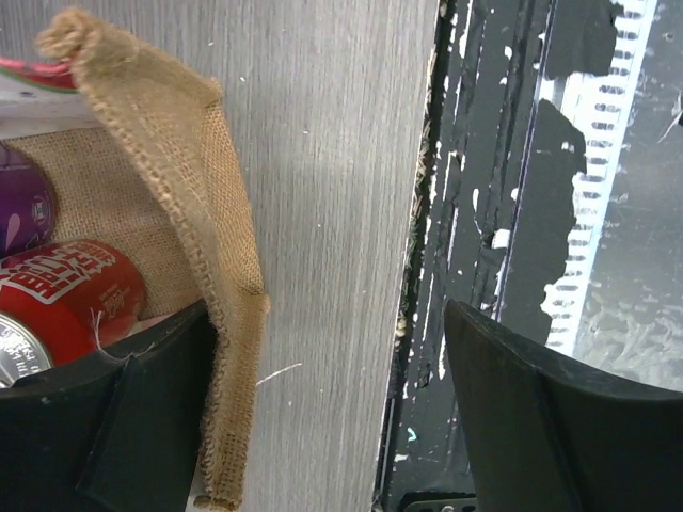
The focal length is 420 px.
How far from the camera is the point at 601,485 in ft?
0.214

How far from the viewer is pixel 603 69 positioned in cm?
25.7

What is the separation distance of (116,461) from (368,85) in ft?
0.727

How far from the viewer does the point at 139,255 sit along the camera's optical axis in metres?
0.239

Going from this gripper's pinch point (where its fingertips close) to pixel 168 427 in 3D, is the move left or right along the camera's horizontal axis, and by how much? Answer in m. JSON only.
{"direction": "left", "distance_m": 0.039}

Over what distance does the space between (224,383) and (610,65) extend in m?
0.288

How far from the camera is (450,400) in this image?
1.005 feet

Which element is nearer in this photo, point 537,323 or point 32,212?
point 32,212

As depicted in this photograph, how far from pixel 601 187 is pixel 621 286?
0.255 ft

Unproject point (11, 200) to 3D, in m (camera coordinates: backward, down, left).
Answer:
(-0.182, -0.025, 0.145)

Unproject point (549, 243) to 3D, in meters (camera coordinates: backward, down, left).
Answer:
(-0.283, -0.009, -0.141)

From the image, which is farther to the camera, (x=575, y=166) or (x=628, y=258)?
(x=628, y=258)

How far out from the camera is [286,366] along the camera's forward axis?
27.9cm

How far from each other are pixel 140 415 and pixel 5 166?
0.548ft

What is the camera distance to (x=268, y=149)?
0.241m

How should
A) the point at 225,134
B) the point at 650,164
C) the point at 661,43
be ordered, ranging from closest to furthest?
the point at 225,134 → the point at 661,43 → the point at 650,164

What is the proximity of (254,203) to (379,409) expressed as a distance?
0.555ft

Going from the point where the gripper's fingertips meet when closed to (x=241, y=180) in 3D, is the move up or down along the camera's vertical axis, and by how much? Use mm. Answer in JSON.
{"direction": "up", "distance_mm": 61}

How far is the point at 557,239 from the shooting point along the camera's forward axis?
0.283 metres

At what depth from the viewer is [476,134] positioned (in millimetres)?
258

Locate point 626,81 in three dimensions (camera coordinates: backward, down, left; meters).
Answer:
(-0.262, -0.112, -0.181)

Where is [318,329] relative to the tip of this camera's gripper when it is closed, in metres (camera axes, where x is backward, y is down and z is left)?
(-0.126, 0.030, 0.013)

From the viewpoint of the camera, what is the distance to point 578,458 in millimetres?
67

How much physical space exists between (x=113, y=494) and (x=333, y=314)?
19.9cm

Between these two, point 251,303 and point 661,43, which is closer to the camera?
point 251,303

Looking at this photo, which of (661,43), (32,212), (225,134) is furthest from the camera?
(661,43)

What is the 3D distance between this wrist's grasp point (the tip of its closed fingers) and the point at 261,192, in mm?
121
